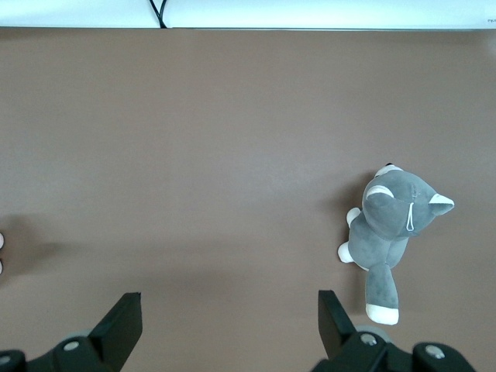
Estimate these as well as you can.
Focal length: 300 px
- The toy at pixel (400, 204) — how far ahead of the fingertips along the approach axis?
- Approx. 303 mm.
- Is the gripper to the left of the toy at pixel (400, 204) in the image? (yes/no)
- Yes.
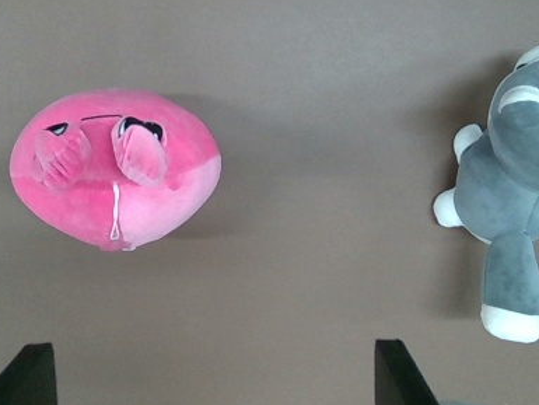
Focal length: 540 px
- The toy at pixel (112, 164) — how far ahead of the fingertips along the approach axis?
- Approx. 267 mm.
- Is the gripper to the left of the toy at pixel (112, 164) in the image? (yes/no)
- No.
